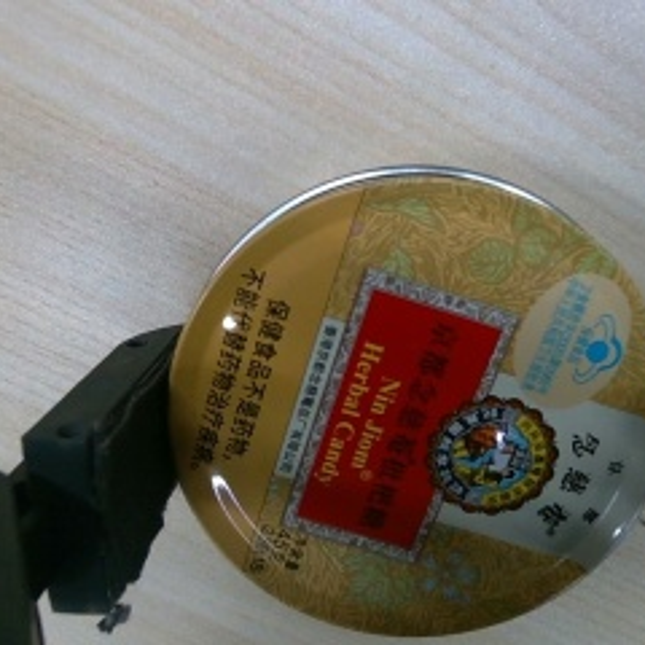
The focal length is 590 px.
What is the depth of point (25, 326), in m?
0.10
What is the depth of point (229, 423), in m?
0.07
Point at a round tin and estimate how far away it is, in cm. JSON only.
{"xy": [420, 369], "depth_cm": 6.9}
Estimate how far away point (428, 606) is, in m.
0.08
